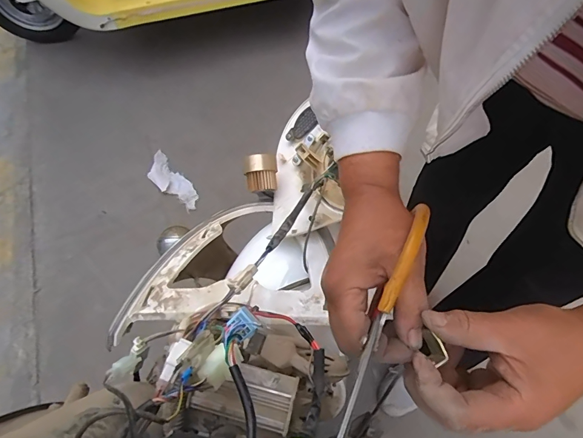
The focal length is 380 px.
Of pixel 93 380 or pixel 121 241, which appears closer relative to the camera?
pixel 93 380

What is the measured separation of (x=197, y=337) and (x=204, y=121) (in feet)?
4.386

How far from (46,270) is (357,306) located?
117.1cm

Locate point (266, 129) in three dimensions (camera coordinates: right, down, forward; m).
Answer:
(-0.102, -0.364, 1.536)

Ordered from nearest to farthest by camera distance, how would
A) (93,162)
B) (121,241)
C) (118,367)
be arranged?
(118,367)
(121,241)
(93,162)

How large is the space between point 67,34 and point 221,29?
832mm

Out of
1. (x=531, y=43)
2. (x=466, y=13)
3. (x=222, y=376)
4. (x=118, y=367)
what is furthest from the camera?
(x=118, y=367)

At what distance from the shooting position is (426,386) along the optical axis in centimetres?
23.0

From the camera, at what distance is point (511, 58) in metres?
0.210

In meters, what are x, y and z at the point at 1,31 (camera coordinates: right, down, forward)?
(-1.334, -0.860, 1.736)

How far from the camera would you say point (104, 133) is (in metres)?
1.452

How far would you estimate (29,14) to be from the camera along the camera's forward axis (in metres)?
1.609

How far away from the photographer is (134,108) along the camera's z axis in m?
1.484

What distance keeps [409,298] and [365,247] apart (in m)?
0.045

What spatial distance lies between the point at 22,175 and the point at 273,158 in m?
1.176

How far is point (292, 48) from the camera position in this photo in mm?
1563

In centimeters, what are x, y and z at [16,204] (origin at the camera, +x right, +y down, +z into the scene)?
(-92.4, -5.0, 126.6)

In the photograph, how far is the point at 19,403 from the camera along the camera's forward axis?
0.959 metres

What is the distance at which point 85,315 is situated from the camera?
1064 millimetres

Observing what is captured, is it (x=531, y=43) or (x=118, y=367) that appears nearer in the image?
(x=531, y=43)

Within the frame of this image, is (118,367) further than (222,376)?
Yes

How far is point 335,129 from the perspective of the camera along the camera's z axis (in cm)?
30.9

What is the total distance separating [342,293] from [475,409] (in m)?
0.101
